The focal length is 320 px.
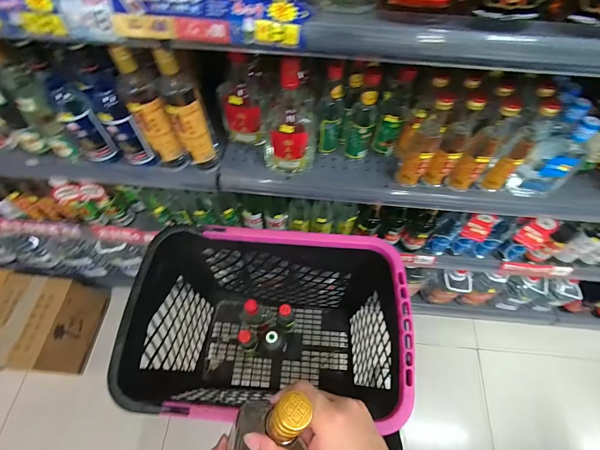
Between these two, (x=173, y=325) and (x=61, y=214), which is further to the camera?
(x=61, y=214)

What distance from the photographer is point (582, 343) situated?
1.284 meters

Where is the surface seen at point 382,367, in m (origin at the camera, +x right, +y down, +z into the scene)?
(0.182, 0.316, 0.710)

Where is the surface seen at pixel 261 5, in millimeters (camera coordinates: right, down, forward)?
(-46, -260, 380)

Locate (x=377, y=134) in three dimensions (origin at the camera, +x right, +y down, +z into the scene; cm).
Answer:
(16.4, -19.3, 68.2)

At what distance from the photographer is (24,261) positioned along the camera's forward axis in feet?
3.725

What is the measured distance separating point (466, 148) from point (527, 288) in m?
0.772

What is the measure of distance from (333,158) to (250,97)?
22.2 centimetres

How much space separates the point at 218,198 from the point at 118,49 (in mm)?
418

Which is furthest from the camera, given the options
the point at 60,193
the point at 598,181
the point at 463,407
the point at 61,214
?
the point at 463,407

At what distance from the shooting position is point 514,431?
1122 mm

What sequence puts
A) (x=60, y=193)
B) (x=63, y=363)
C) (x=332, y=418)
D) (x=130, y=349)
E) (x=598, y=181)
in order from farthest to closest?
1. (x=63, y=363)
2. (x=60, y=193)
3. (x=598, y=181)
4. (x=130, y=349)
5. (x=332, y=418)

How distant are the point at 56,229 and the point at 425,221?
3.531 ft

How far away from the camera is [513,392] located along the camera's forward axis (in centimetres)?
117.7

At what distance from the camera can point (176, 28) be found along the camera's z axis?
403 millimetres

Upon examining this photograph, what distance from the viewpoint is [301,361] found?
3.242 ft

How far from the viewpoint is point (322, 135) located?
678 mm

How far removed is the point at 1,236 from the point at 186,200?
723mm

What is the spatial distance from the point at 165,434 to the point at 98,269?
62.6 cm

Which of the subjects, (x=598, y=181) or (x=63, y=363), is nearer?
(x=598, y=181)

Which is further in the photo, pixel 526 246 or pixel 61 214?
pixel 61 214

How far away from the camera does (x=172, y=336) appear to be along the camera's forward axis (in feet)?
2.594

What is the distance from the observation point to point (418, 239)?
0.881 metres
